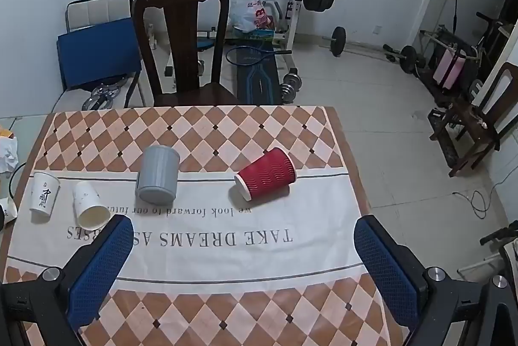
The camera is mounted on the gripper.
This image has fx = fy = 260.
To make the red ribbed paper cup seen at x=265, y=174 bump the white paper cup seen at x=89, y=204 by a sideways shove, should the shove go rightward or leftward, as the camera sees it?
Leftward.
Quick one: tapping the red ribbed paper cup seen at x=265, y=174 to move it nearer the grey mug. right or left side, as seen in the image?
Right.
For someone facing the lens head-on, which arm, right or left, would have to reach across their body to touch the white paper cup seen at x=89, y=204?
Left.
With the camera turning rightward, would whatever is at the centre of the current view leave the shot earlier or later than the grey mug?
Later.
